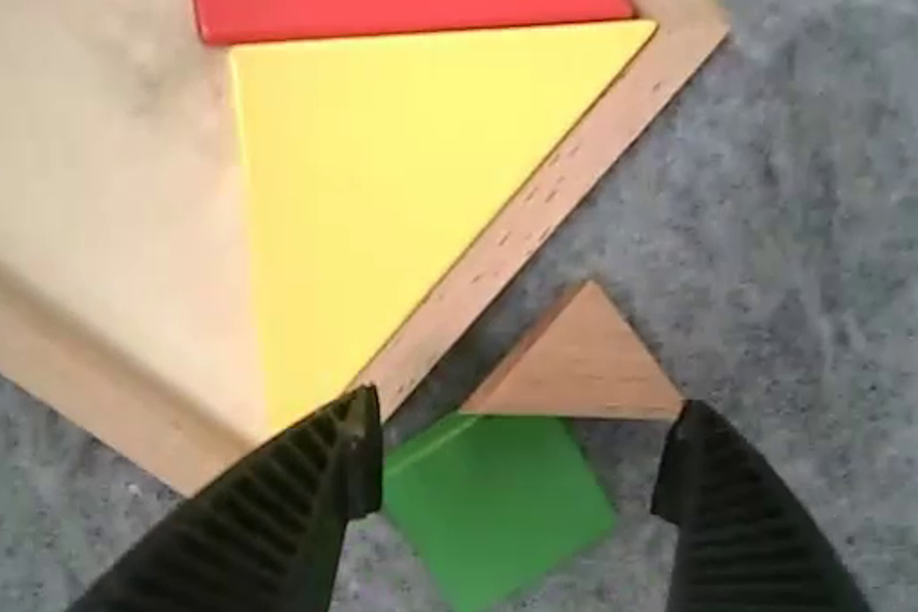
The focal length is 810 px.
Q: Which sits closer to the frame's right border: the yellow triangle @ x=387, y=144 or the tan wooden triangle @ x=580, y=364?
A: the tan wooden triangle
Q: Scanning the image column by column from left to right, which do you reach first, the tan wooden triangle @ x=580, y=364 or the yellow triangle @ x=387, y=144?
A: the yellow triangle
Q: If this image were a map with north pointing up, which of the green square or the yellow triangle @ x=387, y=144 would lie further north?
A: the yellow triangle
